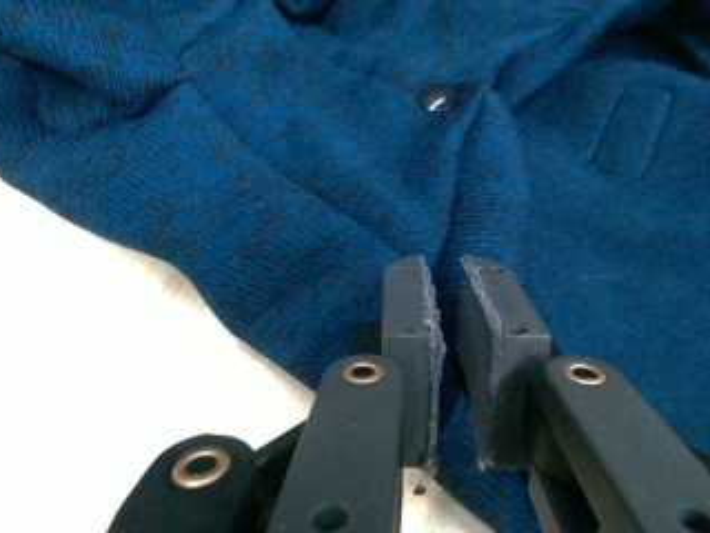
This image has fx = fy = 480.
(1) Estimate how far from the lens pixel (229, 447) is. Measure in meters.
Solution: approximately 0.063 metres
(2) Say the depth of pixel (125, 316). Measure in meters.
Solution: approximately 0.143 metres
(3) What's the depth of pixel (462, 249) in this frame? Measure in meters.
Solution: approximately 0.125 metres
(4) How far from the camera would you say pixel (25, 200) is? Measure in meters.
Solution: approximately 0.154 metres
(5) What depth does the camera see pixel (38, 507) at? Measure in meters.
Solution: approximately 0.123 metres
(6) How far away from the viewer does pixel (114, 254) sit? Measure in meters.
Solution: approximately 0.143 metres
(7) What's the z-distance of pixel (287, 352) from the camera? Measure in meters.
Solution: approximately 0.117 metres
